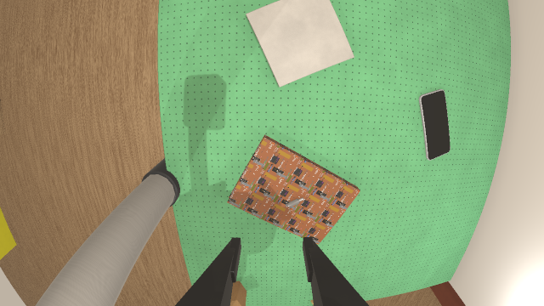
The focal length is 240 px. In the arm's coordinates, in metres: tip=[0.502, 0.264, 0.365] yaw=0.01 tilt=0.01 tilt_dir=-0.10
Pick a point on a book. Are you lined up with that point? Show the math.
Book: pixel (289, 183)
Where the gripper would land: (269, 136)
Gap right in the image ≈ 0.039 m
Gap up in the image ≈ -0.088 m
Image right, in the arm's axes = (cos(yaw), sin(yaw)) = (cos(0.01), sin(0.01)) = (1.000, 0.010)
Image up, in the arm's axes = (-sin(yaw), cos(yaw)) = (-0.010, 1.000)
Move = gap right · image right + gap up · image up = 0.039 · (1.000, 0.010) + (-0.088) · (-0.010, 1.000) = (0.040, -0.088) m
Target = tip + move = (0.502, 0.264) + (0.040, -0.088) = (0.542, 0.176) m
Length of the move = √(0.040² + (-0.088)²) = 0.097 m
Lined up (within 0.02 m)? 0.097 ≥ 0.02, so no
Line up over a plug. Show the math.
Plug: pixel (295, 202)
Where the gripper would land: (269, 136)
Gap right in the image ≈ 0.051 m
Gap up in the image ≈ -0.128 m
Image right, in the arm's axes = (cos(yaw), sin(yaw)) = (cos(0.01), sin(0.01)) = (1.000, 0.010)
Image up, in the arm's axes = (-sin(yaw), cos(yaw)) = (-0.010, 1.000)
Move = gap right · image right + gap up · image up = 0.051 · (1.000, 0.010) + (-0.128) · (-0.010, 1.000) = (0.052, -0.127) m
Target = tip + move = (0.502, 0.264) + (0.052, -0.127) = (0.554, 0.137) m
Length of the move = √(0.052² + (-0.127)²) = 0.137 m
Lined up already (within 0.02 m)? 0.137 ≥ 0.02, so no
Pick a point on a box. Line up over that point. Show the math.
Box: pixel (299, 37)
Where the gripper would land: (269, 136)
Gap right in the image ≈ 0.053 m
Gap up in the image ≈ 0.187 m
Image right, in the arm's axes = (cos(yaw), sin(yaw)) = (cos(0.01), sin(0.01)) = (1.000, 0.010)
Image up, in the arm's axes = (-sin(yaw), cos(yaw)) = (-0.010, 1.000)
Move = gap right · image right + gap up · image up = 0.053 · (1.000, 0.010) + 0.187 · (-0.010, 1.000) = (0.051, 0.188) m
Target = tip + move = (0.502, 0.264) + (0.051, 0.188) = (0.553, 0.452) m
Length of the move = √(0.051² + 0.188²) = 0.195 m
Lined up already (within 0.02 m)? 0.195 ≥ 0.02, so no
